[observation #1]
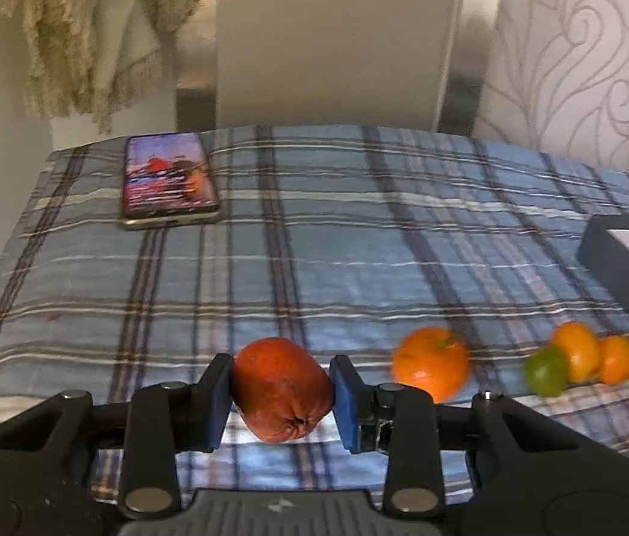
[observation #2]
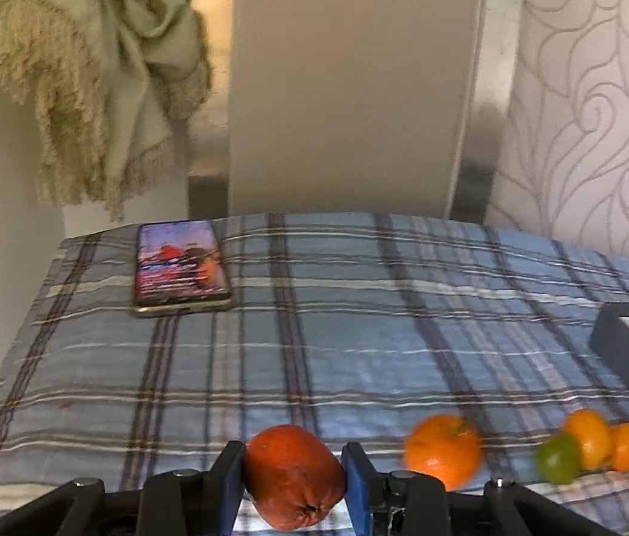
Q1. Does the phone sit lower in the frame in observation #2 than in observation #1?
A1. Yes

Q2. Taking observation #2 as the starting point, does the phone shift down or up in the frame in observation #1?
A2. Up

